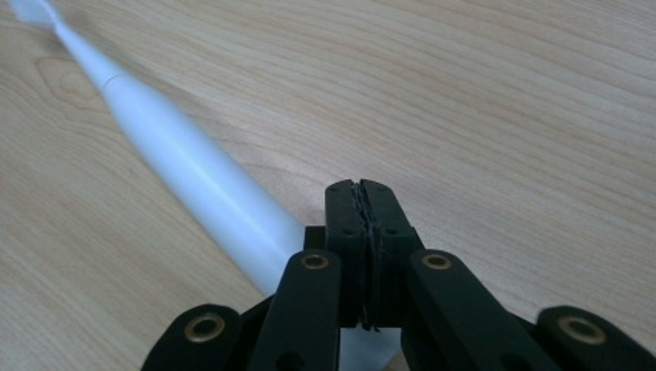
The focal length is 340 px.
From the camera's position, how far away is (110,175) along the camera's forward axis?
0.476ft

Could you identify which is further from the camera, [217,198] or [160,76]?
[160,76]

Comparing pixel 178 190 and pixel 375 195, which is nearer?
pixel 375 195

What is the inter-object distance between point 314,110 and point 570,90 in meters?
0.107

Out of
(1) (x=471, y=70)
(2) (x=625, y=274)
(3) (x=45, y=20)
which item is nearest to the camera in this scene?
(2) (x=625, y=274)

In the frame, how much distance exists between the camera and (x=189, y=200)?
13.0cm

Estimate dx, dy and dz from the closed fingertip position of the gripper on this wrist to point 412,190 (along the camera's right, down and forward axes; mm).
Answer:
(24, -4, 18)

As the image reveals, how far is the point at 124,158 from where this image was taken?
0.483 ft

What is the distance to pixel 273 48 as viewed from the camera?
0.160m

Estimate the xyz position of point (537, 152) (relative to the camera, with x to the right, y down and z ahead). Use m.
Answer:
(0.083, -0.013, 0.131)

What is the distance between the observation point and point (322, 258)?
2.84 inches

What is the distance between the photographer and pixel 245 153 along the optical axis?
143 mm

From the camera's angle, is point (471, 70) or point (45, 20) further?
point (45, 20)

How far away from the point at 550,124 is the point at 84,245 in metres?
0.194

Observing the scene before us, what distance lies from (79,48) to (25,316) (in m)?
0.124

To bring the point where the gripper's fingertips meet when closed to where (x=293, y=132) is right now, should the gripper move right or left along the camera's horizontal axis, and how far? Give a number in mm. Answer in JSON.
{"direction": "left", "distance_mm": 23}

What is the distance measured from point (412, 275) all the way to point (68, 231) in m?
0.143

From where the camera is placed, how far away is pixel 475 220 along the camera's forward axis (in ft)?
0.409

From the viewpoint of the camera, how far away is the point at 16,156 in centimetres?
15.3

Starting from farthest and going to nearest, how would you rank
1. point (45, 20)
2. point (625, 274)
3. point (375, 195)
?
point (45, 20) → point (625, 274) → point (375, 195)

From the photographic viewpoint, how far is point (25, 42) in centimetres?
17.6

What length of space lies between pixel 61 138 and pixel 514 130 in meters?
0.199

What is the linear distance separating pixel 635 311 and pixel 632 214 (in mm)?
34

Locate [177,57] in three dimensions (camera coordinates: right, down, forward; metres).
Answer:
(-0.073, -0.062, 0.164)

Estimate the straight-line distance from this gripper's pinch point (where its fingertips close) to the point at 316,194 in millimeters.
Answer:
25

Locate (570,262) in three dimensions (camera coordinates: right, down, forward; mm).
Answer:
(85, 27, 117)

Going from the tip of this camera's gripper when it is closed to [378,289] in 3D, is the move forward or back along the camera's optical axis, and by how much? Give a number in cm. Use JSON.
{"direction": "back", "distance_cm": 3.5}
